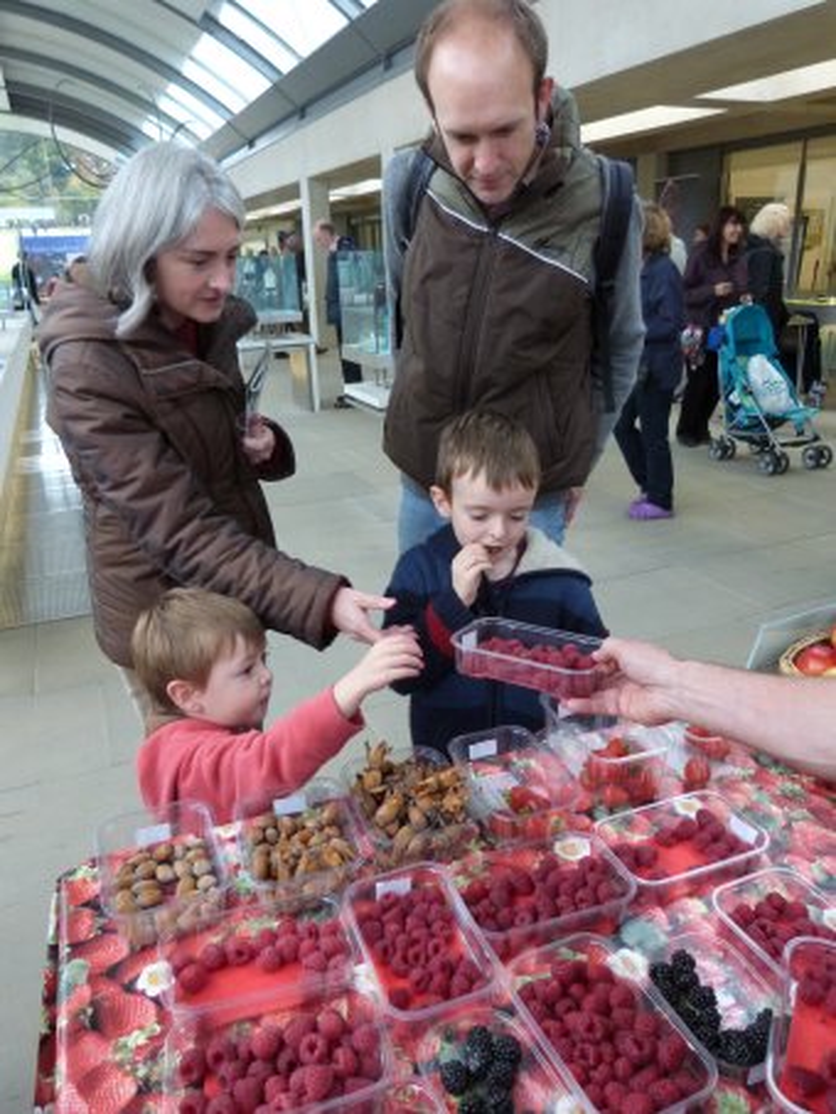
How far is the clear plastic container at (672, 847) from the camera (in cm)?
128.1
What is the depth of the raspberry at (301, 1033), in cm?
95.1
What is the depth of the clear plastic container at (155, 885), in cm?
120.9
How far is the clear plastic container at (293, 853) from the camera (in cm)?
124.2
